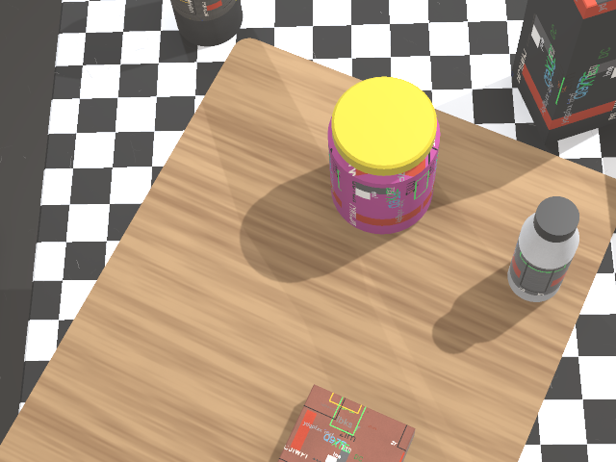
Depth reading at pixel x=325, y=161? Tell me briefly.
=> Estimated at 96.0 centimetres.
how far away is pixel x=474, y=151 from the camera in this shot
Tell me briefly.
=> Looks like 95.7 centimetres.
dist the jar at x=383, y=154 to the bottle at x=545, y=249? Tell me briefly.
=> Somewhere around 13.4 centimetres.
Which lies at a shorter distance from the camera: the bottle at x=545, y=249 or pixel x=516, y=17? Tell me briefly.
=> Going with the bottle at x=545, y=249.
How far does the camera sit from the jar at x=383, y=154? Tell me briefly.
=> Maybe 82.7 centimetres.
